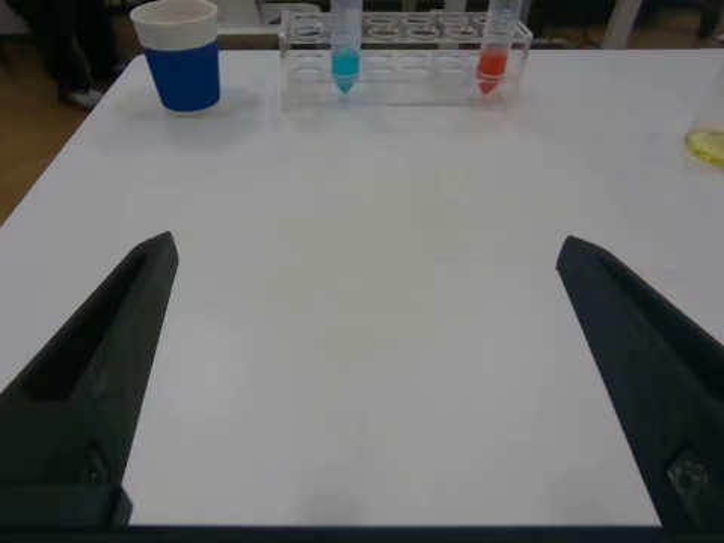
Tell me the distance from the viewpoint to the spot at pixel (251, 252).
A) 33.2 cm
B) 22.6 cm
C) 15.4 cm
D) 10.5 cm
A
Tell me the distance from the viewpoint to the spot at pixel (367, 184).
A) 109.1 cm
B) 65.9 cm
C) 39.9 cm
C
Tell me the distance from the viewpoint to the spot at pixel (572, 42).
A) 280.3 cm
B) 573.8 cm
A
